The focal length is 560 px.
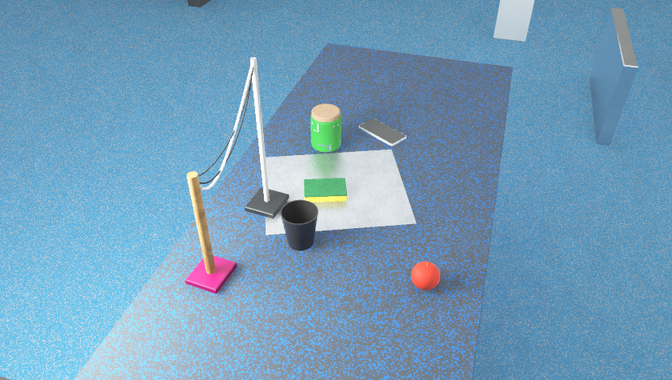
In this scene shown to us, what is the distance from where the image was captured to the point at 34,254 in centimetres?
219.8

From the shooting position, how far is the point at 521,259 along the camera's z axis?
7.146 feet

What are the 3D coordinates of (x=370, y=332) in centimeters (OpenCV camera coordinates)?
(7.0, 28.7, 113.5)

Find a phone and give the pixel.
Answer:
(382, 132)

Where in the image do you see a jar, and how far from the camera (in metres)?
(326, 128), 1.570 metres

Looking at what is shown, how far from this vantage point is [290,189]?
1.50 m

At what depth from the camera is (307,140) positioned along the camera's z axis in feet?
5.50

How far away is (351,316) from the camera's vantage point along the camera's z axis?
3.824 ft

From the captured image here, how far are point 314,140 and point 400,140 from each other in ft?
0.85

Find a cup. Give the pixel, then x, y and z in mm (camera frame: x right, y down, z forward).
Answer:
(301, 231), at (-78, 94, 1266)

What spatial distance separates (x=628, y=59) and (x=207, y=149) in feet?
6.65

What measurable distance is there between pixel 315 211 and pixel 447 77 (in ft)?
3.09

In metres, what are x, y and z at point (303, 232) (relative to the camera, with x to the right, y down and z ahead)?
(-0.073, 0.096, 1.270)

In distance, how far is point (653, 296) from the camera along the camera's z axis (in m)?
2.03

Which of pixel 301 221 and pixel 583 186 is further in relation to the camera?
pixel 583 186

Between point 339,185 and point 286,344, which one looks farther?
point 339,185

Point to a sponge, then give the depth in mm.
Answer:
[325, 190], 1454 mm

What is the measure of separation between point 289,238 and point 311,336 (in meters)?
0.26

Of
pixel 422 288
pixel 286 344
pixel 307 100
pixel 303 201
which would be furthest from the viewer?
pixel 307 100

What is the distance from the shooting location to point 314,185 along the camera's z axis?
4.823 ft

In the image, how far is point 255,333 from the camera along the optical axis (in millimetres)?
1132
